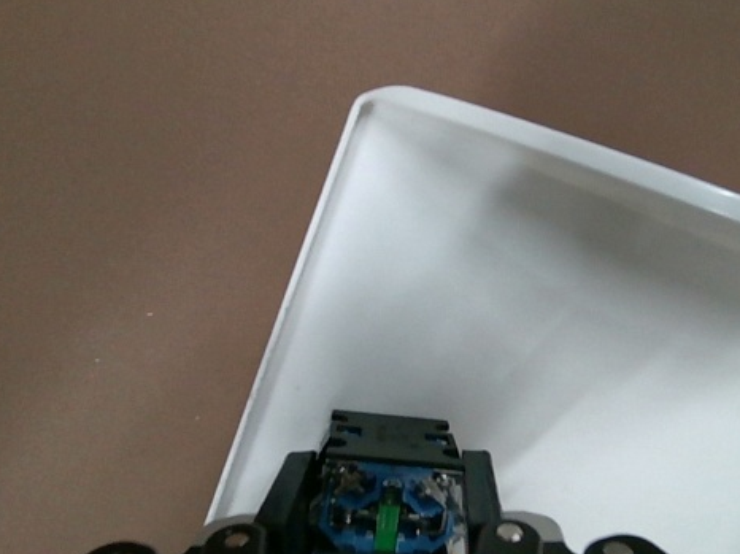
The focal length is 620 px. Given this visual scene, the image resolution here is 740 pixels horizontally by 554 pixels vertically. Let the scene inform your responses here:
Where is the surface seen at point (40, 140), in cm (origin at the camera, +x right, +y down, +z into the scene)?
(-14.8, -6.2, 29.0)

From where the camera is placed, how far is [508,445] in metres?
0.18

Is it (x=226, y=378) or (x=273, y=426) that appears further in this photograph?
(x=226, y=378)

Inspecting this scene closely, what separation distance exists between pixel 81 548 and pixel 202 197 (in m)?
0.19

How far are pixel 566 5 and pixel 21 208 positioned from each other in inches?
10.67

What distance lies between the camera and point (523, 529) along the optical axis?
0.381 ft

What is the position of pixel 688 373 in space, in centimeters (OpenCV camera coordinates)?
(9.4, 2.9, 17.3)

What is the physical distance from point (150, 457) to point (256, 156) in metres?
0.16

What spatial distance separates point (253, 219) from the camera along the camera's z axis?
0.980 ft

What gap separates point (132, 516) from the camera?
12.95 inches

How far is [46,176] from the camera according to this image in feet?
0.96

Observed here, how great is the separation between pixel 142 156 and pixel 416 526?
21.7 centimetres

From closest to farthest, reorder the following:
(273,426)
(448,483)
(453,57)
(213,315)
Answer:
(448,483)
(273,426)
(453,57)
(213,315)

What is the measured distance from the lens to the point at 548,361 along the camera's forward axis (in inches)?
6.97

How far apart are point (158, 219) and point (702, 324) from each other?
23.7 cm

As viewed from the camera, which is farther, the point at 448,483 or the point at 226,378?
the point at 226,378

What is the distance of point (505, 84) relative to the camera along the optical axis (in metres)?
0.29

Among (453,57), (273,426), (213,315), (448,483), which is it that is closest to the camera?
(448,483)

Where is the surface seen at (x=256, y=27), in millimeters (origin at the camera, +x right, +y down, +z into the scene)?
(-51, -113, 281)

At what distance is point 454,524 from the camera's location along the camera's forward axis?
0.15 metres

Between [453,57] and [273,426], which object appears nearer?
[273,426]

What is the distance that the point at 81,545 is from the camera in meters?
0.33

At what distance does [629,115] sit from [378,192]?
0.607 feet
